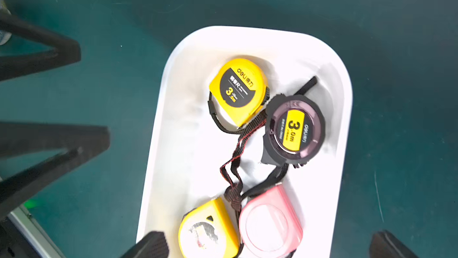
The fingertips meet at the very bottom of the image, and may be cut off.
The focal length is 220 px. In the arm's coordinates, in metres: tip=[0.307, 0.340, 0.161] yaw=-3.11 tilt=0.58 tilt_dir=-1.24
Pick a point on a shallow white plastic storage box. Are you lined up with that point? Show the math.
Shallow white plastic storage box: pixel (181, 140)
Going straight down, the gripper lands at: (288, 185)
Gap right in the picture ~ -0.110 m
Gap up in the picture ~ 0.044 m
Picture right, in the arm's axes = (cos(yaw), sin(yaw)) = (cos(-3.11), sin(-3.11)) = (-1.000, -0.032)
Picture up, in the arm's axes = (-sin(yaw), cos(yaw)) = (0.032, -1.000)
Move = gap right * picture right + gap up * picture up = -0.110 * (-1.000, -0.032) + 0.044 * (0.032, -1.000) = (0.111, -0.040) m
Goal = tip + move = (0.307, 0.340) + (0.111, -0.040) = (0.418, 0.300) m
Length of the move = sqrt(0.111**2 + (-0.040)**2) = 0.118 m
Lined up (within 0.02 m)? 0.118 >= 0.02, so no
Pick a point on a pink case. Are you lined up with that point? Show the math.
Pink case: pixel (270, 228)
Going straight down, the gripper lands at: (288, 185)
Gap right in the picture ~ -0.016 m
Gap up in the picture ~ -0.038 m
Picture right, in the arm's axes = (cos(yaw), sin(yaw)) = (cos(-3.11), sin(-3.11)) = (-1.000, -0.032)
Picture up, in the arm's axes = (-sin(yaw), cos(yaw)) = (0.032, -1.000)
Move = gap right * picture right + gap up * picture up = -0.016 * (-1.000, -0.032) + (-0.038) * (0.032, -1.000) = (0.015, 0.039) m
Goal = tip + move = (0.307, 0.340) + (0.015, 0.039) = (0.322, 0.379) m
Length of the move = sqrt(0.015**2 + 0.039**2) = 0.042 m
Lined up (within 0.02 m)? 0.042 >= 0.02, so no
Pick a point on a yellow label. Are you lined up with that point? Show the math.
Yellow label: pixel (296, 130)
Going straight down, the gripper lands at: (288, 185)
Gap right in the picture ~ 0.011 m
Gap up in the picture ~ 0.053 m
Picture right, in the arm's axes = (cos(yaw), sin(yaw)) = (cos(-3.11), sin(-3.11)) = (-1.000, -0.032)
Picture up, in the arm's axes = (-sin(yaw), cos(yaw)) = (0.032, -1.000)
Move = gap right * picture right + gap up * picture up = 0.011 * (-1.000, -0.032) + 0.053 * (0.032, -1.000) = (-0.009, -0.053) m
Goal = tip + move = (0.307, 0.340) + (-0.009, -0.053) = (0.298, 0.287) m
Length of the move = sqrt((-0.009)**2 + (-0.053)**2) = 0.054 m
Lined up (within 0.02 m)? 0.054 >= 0.02, so no
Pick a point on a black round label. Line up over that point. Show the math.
Black round label: pixel (238, 90)
Going straight down, the gripper lands at: (288, 185)
Gap right in the picture ~ -0.048 m
Gap up in the picture ~ 0.093 m
Picture right, in the arm's axes = (cos(yaw), sin(yaw)) = (cos(-3.11), sin(-3.11)) = (-1.000, -0.032)
Picture up, in the arm's axes = (-sin(yaw), cos(yaw)) = (0.032, -1.000)
Move = gap right * picture right + gap up * picture up = -0.048 * (-1.000, -0.032) + 0.093 * (0.032, -1.000) = (0.051, -0.091) m
Goal = tip + move = (0.307, 0.340) + (0.051, -0.091) = (0.358, 0.249) m
Length of the move = sqrt(0.051**2 + (-0.091)**2) = 0.104 m
Lined up before the move (within 0.02 m)? 0.104 >= 0.02, so no
